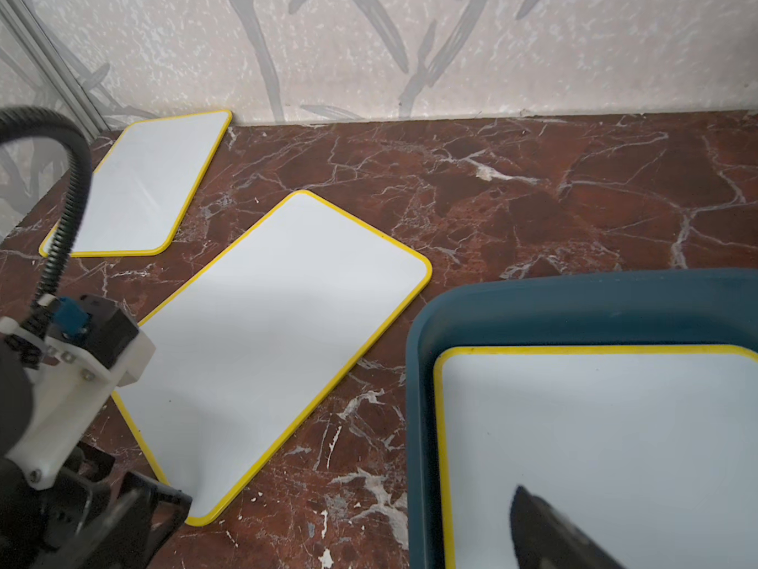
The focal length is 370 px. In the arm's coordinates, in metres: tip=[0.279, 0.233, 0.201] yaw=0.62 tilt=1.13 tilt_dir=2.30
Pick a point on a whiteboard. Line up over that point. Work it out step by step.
Whiteboard: pixel (665, 442)
Going straight down, the gripper lands at: (396, 568)
Error right in the image: about 0.174 m
Error up in the image: about 0.059 m
Image right, in the arm's axes = (cos(yaw), sin(yaw)) = (cos(0.62), sin(0.62)) = (0.814, 0.581)
Image up, in the arm's axes = (-sin(yaw), cos(yaw)) = (-0.581, 0.814)
Move = error right * image right + error up * image up = 0.174 * (0.814, 0.581) + 0.059 * (-0.581, 0.814) = (0.107, 0.149) m
Target = tip + move = (0.279, 0.233) + (0.107, 0.149) = (0.386, 0.382) m
Length of the move = sqrt(0.107^2 + 0.149^2) = 0.183 m
Lined up before moving (within 0.02 m)? 0.183 >= 0.02, so no
